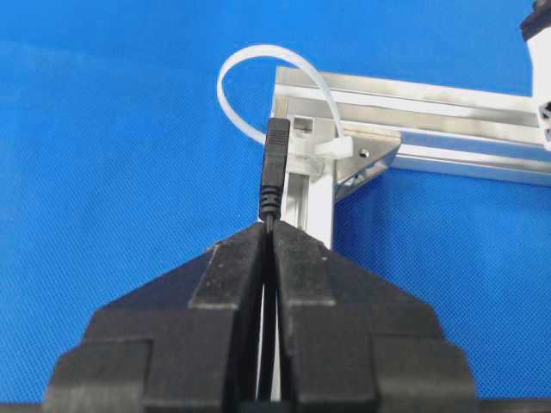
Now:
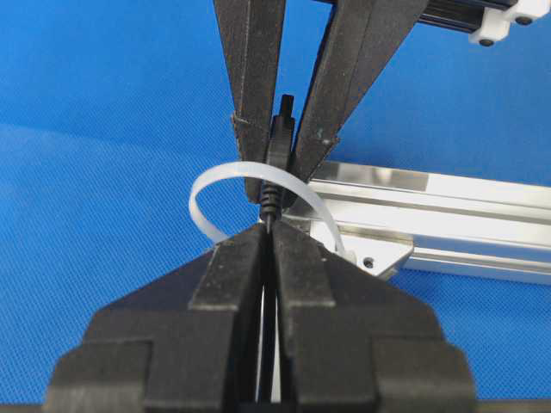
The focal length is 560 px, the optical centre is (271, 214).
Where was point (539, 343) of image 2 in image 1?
[509, 230]
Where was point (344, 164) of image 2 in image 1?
[341, 75]
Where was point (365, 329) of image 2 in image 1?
on the gripper
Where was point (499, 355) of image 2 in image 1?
[474, 238]
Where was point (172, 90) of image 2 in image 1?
[190, 24]
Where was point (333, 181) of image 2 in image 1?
[332, 88]
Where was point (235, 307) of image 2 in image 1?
on the gripper
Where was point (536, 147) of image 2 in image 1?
[512, 73]
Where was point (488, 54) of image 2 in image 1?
out of view
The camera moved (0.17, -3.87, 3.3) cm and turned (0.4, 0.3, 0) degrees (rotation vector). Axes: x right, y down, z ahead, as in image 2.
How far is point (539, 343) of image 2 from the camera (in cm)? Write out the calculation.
Same point in image 1: (509, 230)
Lens distortion: small
Corrected for the turn = (509, 230) rotated by (-0.4, -0.3, 0) degrees = (506, 234)
Shift in y = 234 - 343 = -109 px
Pixels from centre = 234 - 214 = 20 px
Depth = (focal length · move down - pixels from centre · move ahead) / shift = (560 · (-3.87) - 20 · 3.3) / (-109) = (-2167.2 - 66) / (-109) = -2233.2 / (-109) = 20.5 cm
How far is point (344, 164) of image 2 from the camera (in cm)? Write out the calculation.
Same point in image 1: (341, 75)
Lens distortion: small
Corrected for the turn = (341, 75) rotated by (-0.4, -0.3, 0) degrees = (338, 79)
Shift in y = 79 - 164 = -85 px
Pixels from centre = 79 - 214 = -135 px
Depth = (focal length · move down - pixels from centre · move ahead) / shift = (560 · (-3.87) - (-135) · 3.3) / (-85) = (-2167.2 - (-445.5)) / (-85) = -1721.7 / (-85) = 20.3 cm
